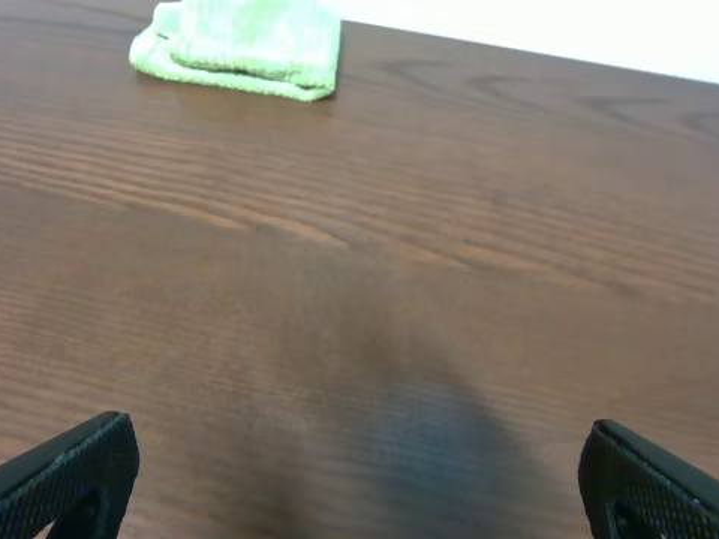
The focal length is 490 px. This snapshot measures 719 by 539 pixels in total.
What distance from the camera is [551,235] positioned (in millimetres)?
323

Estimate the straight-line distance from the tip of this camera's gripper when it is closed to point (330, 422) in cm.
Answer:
12.9

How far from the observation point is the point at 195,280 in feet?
0.869

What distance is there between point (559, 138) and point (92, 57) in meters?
0.411

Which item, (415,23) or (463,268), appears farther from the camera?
(415,23)

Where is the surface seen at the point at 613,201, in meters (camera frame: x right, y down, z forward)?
(0.187, -0.050, 0.358)

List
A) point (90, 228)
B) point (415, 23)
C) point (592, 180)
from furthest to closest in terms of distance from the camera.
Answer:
1. point (415, 23)
2. point (592, 180)
3. point (90, 228)

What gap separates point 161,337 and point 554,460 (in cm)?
19.4

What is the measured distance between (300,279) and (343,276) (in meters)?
0.025

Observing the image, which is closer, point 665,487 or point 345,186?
point 665,487

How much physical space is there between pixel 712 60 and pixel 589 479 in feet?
2.090

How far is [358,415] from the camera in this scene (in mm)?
223

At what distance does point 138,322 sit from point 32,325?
0.164 ft

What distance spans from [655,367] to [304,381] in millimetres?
186

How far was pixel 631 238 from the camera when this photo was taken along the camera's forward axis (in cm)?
33.1

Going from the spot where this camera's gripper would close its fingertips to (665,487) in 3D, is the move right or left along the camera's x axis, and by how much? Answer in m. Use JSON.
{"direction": "right", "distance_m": 0.047}

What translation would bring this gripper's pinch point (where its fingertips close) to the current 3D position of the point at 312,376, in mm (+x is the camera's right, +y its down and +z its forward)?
(-21, 18, 138)

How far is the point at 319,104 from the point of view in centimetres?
40.6

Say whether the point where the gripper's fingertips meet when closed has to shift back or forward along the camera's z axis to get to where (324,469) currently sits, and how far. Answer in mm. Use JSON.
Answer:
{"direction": "forward", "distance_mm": 109}

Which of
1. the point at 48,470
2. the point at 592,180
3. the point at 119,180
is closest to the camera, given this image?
the point at 48,470

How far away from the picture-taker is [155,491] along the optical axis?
0.191 meters

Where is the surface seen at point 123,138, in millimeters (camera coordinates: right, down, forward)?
(-169, -94, 346)

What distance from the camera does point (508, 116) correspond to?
429 mm

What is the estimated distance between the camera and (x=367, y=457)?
8.27 inches

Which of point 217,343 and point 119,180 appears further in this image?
point 119,180

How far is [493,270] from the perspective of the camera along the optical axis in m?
0.295

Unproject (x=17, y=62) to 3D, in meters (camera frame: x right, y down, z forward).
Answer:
(-0.289, -0.175, 0.403)
